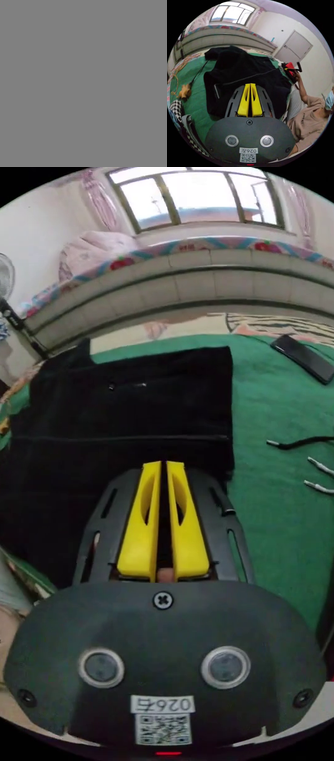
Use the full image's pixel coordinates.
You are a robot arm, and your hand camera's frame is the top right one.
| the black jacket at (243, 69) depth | 0.343m |
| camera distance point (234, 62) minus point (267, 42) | -1.164m |
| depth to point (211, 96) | 0.195m |
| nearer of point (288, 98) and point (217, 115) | point (217, 115) |
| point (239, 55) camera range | 0.342m |
